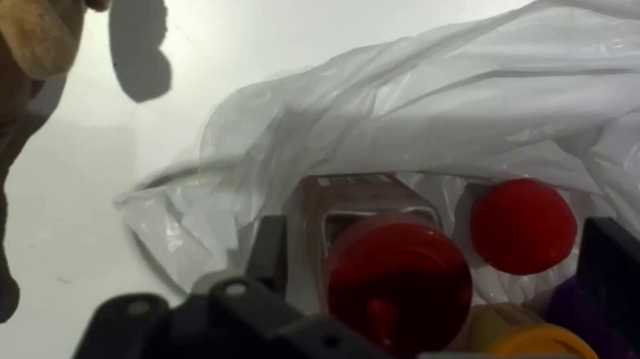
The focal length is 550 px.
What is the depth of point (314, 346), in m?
0.090
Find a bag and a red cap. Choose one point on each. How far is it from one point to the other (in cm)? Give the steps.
Bag: at (616, 92), depth ≈ 22.2 cm
Red cap: at (524, 225), depth ≈ 23.9 cm
Offset across the image ≈ 6.4 cm
Depth offset = 23.9 - 22.2 = 1.7 cm
Straight-line distance = √(offset across the image² + depth offset²) = √(6.4² + 1.7²) = 6.6 cm
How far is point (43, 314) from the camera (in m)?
0.257
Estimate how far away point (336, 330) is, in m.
0.094
